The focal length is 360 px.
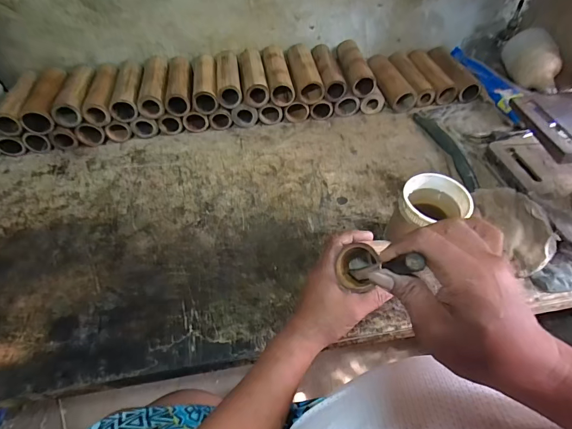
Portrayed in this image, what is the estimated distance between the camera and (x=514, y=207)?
603mm

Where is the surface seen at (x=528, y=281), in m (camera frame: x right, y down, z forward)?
(0.365, 0.101, 0.537)

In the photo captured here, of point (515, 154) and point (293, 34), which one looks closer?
point (515, 154)

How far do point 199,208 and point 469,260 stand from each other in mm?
519

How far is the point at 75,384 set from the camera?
495 millimetres

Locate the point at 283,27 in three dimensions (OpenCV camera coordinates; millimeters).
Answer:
(-6, -434, 826)

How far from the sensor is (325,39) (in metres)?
0.861

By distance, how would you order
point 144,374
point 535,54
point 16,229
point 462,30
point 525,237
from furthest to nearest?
point 462,30
point 535,54
point 16,229
point 525,237
point 144,374

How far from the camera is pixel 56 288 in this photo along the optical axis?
581 mm

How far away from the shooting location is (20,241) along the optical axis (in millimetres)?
636

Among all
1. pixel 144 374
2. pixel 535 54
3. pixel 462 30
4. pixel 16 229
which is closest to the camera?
pixel 144 374

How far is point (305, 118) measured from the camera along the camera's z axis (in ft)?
2.707

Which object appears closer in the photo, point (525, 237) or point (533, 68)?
point (525, 237)

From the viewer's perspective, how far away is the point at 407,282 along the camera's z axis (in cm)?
26.9

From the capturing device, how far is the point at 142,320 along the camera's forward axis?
0.540 meters

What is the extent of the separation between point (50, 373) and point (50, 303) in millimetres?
112

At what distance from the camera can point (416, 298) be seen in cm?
25.8

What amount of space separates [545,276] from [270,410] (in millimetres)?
450

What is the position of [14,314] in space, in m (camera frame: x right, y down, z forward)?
(-0.421, 0.156, 0.553)

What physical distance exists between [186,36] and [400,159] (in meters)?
0.555

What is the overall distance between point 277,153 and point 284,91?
0.148 metres

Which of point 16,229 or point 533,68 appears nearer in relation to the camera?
point 16,229

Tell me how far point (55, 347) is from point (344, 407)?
43.5 cm
